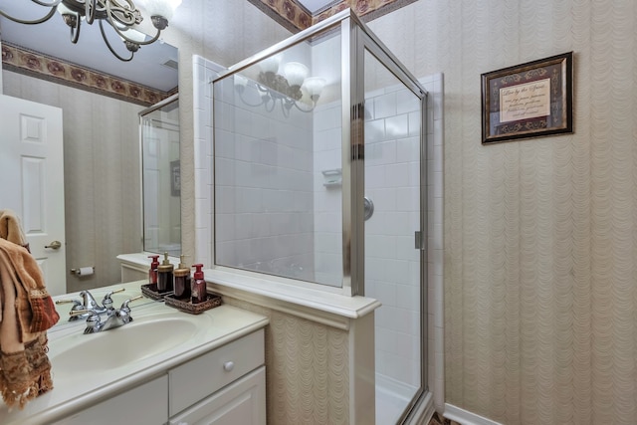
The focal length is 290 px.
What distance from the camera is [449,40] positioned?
1.57 meters

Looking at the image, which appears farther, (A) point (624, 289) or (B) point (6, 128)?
(A) point (624, 289)

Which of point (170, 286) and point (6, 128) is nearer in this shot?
point (6, 128)

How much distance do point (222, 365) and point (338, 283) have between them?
0.47 metres

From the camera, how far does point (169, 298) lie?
4.00 feet

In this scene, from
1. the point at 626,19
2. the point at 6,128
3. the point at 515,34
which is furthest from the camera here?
the point at 515,34

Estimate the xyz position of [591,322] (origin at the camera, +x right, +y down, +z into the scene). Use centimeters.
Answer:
(119, 48, 126)

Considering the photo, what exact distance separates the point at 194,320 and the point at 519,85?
1.76 m

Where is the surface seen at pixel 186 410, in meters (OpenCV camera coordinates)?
(-0.38, 0.57, 0.84)

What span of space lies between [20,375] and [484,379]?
182 centimetres

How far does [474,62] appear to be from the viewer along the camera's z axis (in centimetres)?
150

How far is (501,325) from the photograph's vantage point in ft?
4.80

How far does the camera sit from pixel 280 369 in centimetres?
111

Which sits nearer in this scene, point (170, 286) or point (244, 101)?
point (170, 286)

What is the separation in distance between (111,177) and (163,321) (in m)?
0.60

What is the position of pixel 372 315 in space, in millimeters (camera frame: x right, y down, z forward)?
(189, 357, 1015)

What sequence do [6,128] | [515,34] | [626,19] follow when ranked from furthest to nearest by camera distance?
[515,34] → [626,19] → [6,128]

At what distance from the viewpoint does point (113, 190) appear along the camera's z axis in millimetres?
1146

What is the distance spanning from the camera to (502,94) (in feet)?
4.66

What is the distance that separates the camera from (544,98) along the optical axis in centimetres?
132

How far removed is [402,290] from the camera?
1.74m

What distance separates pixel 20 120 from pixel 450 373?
7.16 ft

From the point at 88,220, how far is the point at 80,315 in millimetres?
337
